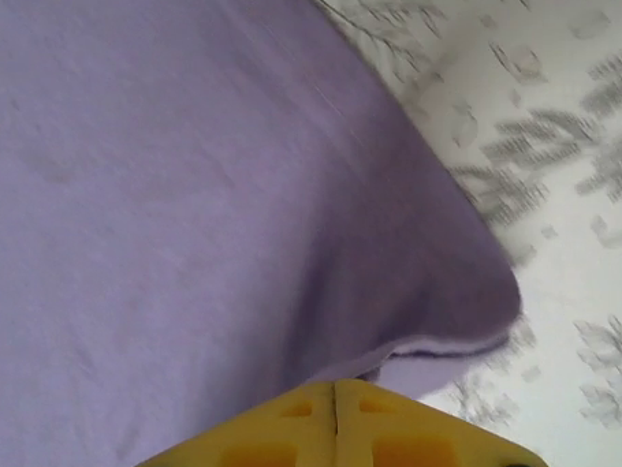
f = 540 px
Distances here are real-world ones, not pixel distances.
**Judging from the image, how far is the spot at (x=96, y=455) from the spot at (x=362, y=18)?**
approx. 8.9 inches

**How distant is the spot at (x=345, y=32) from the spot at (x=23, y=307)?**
approx. 7.3 inches

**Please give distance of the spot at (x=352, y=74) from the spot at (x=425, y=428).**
approx. 4.2 inches

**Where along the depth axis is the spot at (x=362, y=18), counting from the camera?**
approx. 5.7 inches

